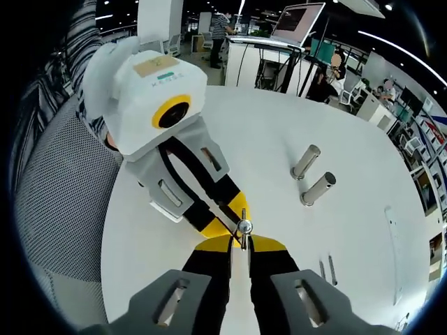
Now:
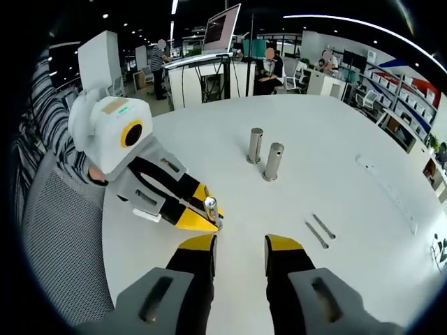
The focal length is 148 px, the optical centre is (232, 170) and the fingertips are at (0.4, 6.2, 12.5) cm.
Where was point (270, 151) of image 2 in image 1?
[321, 179]
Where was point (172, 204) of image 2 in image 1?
[200, 210]
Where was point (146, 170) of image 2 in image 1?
[180, 155]
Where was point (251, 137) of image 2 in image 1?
[306, 153]
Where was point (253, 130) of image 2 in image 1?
[311, 147]
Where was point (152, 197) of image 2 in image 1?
[178, 194]
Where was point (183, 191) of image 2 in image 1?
[217, 193]
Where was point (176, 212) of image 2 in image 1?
[202, 220]
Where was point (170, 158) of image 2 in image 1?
[213, 150]
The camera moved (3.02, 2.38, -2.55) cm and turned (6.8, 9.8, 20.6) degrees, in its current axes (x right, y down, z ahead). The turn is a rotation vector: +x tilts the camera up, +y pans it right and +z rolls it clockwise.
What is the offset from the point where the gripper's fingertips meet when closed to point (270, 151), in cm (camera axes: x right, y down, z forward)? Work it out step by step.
Same point in image 1: (321, 179)
Lens distortion: too large to triangulate
Depth ≈ 20.7 cm
Right of the camera ≈ 5.6 cm
Down from the camera ≈ -2.7 cm
Offset = (right, down, depth) − fingertips = (5.6, -2.7, 20.7) − (0.4, 6.2, 12.5) = (5.2, -8.9, 8.2) cm
Between the fingers? no
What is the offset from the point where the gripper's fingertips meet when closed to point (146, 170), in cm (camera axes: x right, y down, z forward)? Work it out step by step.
Same point in image 1: (180, 155)
Lens distortion: large, but it has little effect on this depth
Corrected for the turn = (180, 155) rotated by (-6.8, -9.8, -20.6) degrees = (151, 197)
Shift in y = 197 − 170 = 27 px
Pixels from centre = 197 − 170 = 27 px
Depth = (focal length × move down − pixels from centre × move ahead) / shift = (148 × 2.38 − 27 × (-2.55)) / 27 = (352.24 − (-68.85)) / 27 = 421.09 / 27 = 15.6 cm
Right of the camera ≈ -10.3 cm
Down from the camera ≈ 0.0 cm
Offset = (right, down, depth) − fingertips = (-10.3, 0.0, 15.6) − (0.4, 6.2, 12.5) = (-10.7, -6.2, 3.1) cm
Between the fingers? no
